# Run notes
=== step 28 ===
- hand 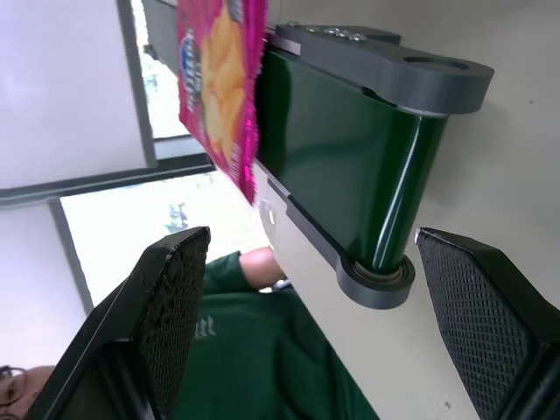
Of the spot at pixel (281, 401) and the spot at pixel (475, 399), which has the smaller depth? spot at pixel (475, 399)
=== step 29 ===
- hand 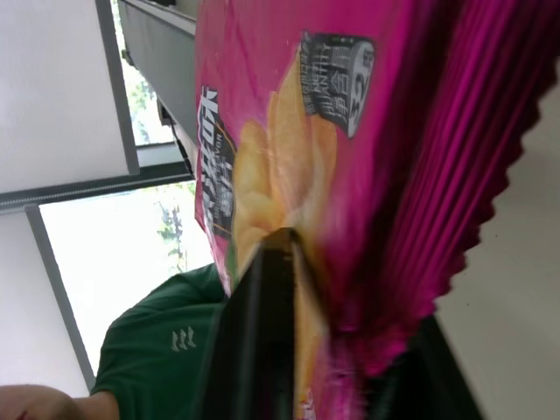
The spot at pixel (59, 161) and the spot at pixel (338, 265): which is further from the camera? spot at pixel (59, 161)
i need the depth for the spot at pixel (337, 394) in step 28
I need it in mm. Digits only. 632
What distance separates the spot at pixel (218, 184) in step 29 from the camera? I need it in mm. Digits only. 165
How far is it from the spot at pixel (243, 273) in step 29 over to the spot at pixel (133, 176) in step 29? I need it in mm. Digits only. 991
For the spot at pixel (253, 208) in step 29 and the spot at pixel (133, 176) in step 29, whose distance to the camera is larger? spot at pixel (133, 176) in step 29
